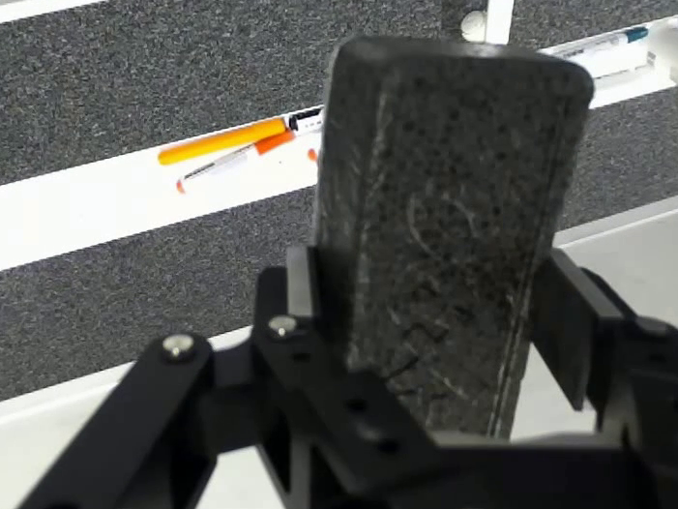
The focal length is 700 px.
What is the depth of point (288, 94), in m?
1.585
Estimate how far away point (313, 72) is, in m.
1.577
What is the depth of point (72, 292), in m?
1.860
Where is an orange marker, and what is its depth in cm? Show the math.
Location: (269, 127)
Edges: (159, 159), (285, 123)
Size in the image = √((285 − 159)² + (159 − 123)²) = 131 px
Real size ≈ 13.5 cm
Depth = focal length × real size ÷ size in the image = 700 × 13.5 ÷ 131 = 72.1 cm
